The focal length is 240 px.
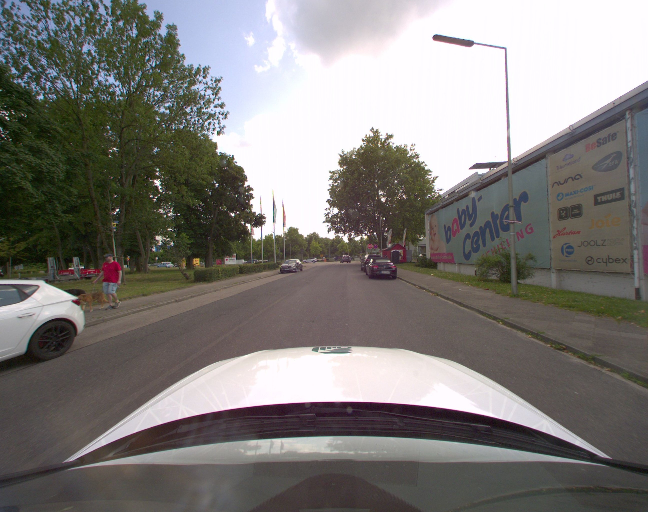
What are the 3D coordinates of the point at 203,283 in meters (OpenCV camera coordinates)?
(-8.20, 1.86, 15.83)

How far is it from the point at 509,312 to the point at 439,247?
79.4 ft

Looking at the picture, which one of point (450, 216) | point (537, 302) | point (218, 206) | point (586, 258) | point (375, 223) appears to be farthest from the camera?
point (375, 223)

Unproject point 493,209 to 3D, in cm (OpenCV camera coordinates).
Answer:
(1210, -327, 1775)

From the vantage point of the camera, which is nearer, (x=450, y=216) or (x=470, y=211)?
(x=470, y=211)

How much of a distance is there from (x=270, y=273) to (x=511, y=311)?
22.0 m

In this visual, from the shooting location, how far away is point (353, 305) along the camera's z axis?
7.33 metres

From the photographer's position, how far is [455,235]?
24250 mm

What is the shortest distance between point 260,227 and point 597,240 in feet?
112

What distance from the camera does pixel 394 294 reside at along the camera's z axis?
943 centimetres

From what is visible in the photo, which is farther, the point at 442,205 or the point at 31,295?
the point at 442,205

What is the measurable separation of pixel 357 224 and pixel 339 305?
35026 mm

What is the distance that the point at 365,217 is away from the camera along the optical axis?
1566 inches

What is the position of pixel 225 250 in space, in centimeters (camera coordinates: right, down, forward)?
(-1737, -71, 4067)

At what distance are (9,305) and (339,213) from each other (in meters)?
39.6

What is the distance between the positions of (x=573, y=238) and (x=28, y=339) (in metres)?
18.4

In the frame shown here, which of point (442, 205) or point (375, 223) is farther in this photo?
point (375, 223)

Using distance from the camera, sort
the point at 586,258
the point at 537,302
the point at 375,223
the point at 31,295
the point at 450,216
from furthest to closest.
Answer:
the point at 375,223 > the point at 450,216 > the point at 586,258 > the point at 537,302 > the point at 31,295

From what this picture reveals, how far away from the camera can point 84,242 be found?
105ft

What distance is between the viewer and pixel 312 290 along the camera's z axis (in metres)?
11.1

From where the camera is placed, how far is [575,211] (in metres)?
11.5

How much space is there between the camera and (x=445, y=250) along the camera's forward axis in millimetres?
26898

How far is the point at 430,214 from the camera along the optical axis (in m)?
31.6
